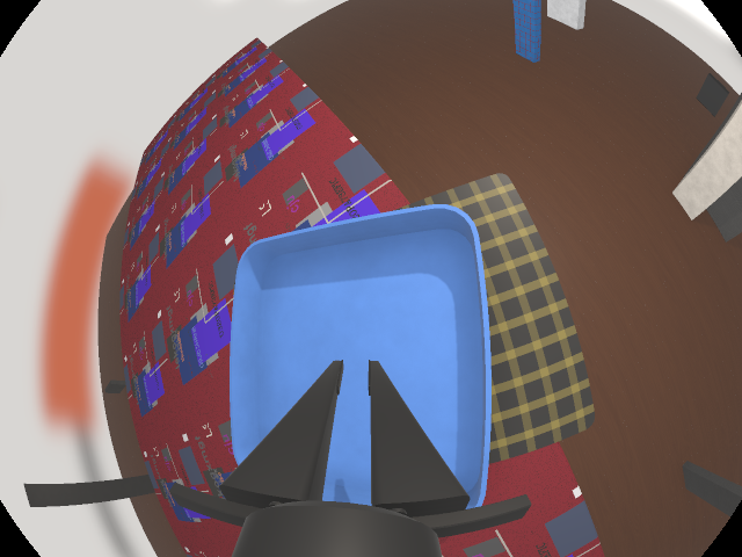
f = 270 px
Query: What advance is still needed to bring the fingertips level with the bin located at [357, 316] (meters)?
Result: 0.129 meters
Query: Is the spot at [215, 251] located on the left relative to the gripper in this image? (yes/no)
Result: yes
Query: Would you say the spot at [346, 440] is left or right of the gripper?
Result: left
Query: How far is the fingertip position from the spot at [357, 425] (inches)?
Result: 5.6 inches
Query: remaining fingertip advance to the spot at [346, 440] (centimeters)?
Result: 6.8 centimeters
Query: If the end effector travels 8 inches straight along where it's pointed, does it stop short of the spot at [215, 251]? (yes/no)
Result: yes
